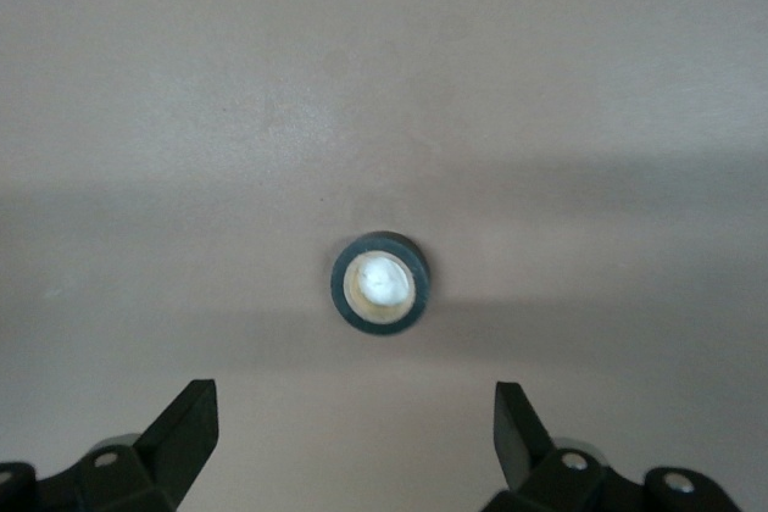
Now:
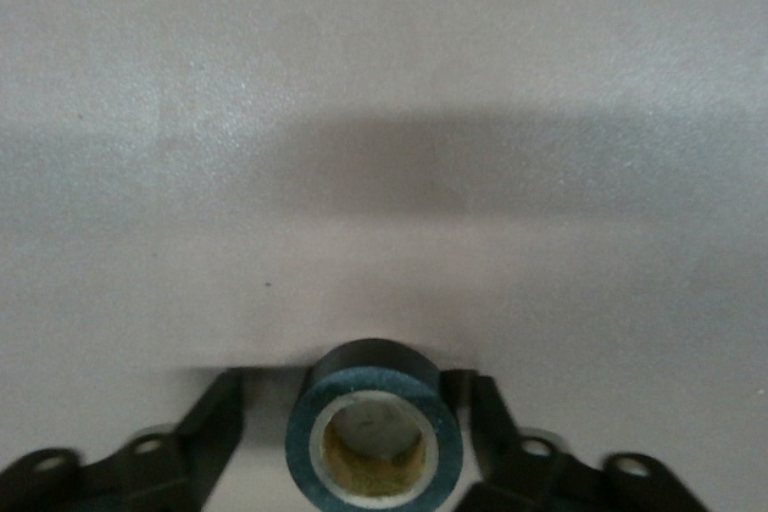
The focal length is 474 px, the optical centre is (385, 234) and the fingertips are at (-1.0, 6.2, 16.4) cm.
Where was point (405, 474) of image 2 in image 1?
[397, 309]
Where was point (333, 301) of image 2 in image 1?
[360, 208]
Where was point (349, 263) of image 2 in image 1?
[368, 187]
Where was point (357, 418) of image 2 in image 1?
[374, 279]
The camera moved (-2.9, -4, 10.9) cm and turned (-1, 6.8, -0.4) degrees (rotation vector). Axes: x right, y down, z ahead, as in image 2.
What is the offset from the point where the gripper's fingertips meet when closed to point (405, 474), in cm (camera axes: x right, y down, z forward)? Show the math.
In image 1: (397, 309)
Lens distortion: small
Corrected for the turn = (397, 309) rotated by (1, -6.8, 0.4) degrees = (340, 301)
Disparity in y = 301 - 474 = -173 px
Pixels from centre = 301 - 234 = 67 px
Depth = (focal length * move down - pixels from centre * move ahead) / disparity = (474 * (-4) - 67 * 10.9) / (-173) = (-1896 - 730.3) / (-173) = -2626.3 / (-173) = 15.2 cm
Right of the camera = (x - centre x) * depth / focal length = (405 - 385) * 15.2 / 474 = 0.6 cm
Down from the camera = (y - centre y) * depth / focal length = (474 - 234) * 15.2 / 474 = 7.7 cm
From the fingertips = (right, down, depth) - fingertips = (0.6, 7.7, 15.2) - (-1.0, 6.2, 16.4) = (1.6, 1.5, -1.2) cm
Between the fingers? maybe
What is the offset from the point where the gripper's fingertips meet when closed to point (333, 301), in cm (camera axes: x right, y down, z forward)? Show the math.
In image 1: (360, 208)
Lens distortion: small
Corrected for the turn = (360, 208) rotated by (1, -6.8, 0.4) degrees = (303, 199)
Disparity in y = 199 - 301 = -102 px
Pixels from centre = 199 - 234 = -35 px
Depth = (focal length * move down - pixels from centre * move ahead) / disparity = (474 * (-4) - (-35) * 10.9) / (-102) = (-1896 - (-381.5)) / (-102) = -1514.5 / (-102) = 14.8 cm
Right of the camera = (x - centre x) * depth / focal length = (333 - 385) * 14.8 / 474 = -1.6 cm
Down from the camera = (y - centre y) * depth / focal length = (301 - 234) * 14.8 / 474 = 2.1 cm
From the fingertips = (right, down, depth) - fingertips = (-1.6, 2.1, 14.8) - (-1.0, 6.2, 16.4) = (-0.6, -4.1, -1.6) cm
Between the fingers? no
